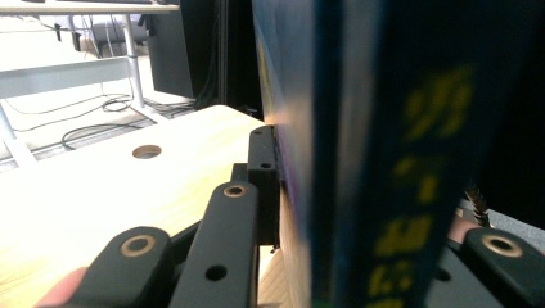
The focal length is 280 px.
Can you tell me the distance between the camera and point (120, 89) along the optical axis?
2285 millimetres

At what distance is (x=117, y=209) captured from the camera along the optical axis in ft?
1.202

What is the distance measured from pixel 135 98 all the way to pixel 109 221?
186.4cm

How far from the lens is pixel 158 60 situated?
1.904m

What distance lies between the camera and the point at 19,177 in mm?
404

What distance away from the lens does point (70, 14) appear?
3.890ft

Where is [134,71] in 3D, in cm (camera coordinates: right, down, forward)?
(-93.7, -56.4, 188.2)

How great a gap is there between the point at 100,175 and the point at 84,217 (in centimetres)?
9.2

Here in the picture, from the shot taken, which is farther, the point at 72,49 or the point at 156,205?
the point at 72,49

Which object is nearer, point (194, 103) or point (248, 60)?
point (248, 60)

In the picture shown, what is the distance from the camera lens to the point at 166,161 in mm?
469

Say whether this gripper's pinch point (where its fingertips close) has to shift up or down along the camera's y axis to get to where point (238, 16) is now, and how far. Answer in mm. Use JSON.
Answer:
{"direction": "up", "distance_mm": 720}

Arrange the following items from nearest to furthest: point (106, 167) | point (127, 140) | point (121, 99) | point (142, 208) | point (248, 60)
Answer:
1. point (142, 208)
2. point (106, 167)
3. point (127, 140)
4. point (248, 60)
5. point (121, 99)

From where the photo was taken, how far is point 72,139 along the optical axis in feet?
5.364

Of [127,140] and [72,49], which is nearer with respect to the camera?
[127,140]

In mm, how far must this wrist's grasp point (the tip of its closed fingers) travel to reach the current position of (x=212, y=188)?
326

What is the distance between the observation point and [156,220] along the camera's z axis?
35.8cm

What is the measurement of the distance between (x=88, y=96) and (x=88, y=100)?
3.00 inches

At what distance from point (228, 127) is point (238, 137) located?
0.050 metres

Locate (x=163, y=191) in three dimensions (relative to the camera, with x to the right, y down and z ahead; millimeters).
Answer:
(-158, 55, 404)

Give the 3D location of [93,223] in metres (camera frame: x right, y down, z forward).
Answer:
(-0.222, 0.086, 0.342)

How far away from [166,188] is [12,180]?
21.9 centimetres

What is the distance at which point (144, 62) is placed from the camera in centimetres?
276.4

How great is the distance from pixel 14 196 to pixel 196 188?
0.235 metres

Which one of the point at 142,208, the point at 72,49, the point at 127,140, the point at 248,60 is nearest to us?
the point at 142,208

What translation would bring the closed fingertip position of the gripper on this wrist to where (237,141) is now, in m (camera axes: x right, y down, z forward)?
(-0.078, -0.032, 0.429)
